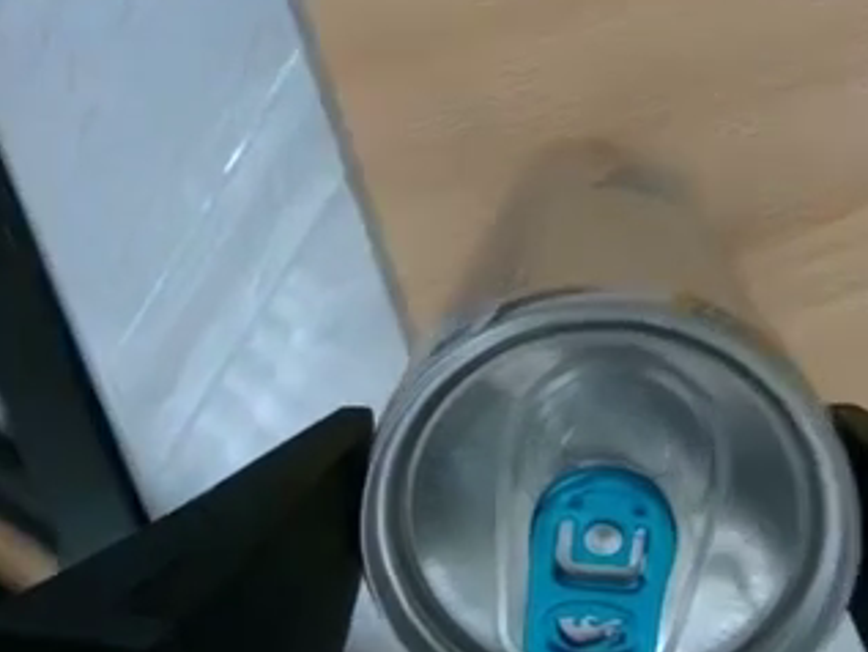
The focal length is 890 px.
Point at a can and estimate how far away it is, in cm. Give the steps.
Location: (614, 516)
Endpoints: (380, 605), (779, 349)
Span in the image = sqrt((779 - 380)**2 + (605 - 349)**2) = 474 px
Physical span ~ 4.8 cm
Depth = focal length * physical span / span in the image = 890 * 4.8 / 474 = 9.0 cm
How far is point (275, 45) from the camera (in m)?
0.259
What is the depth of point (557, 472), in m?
0.088
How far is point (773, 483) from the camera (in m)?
0.087
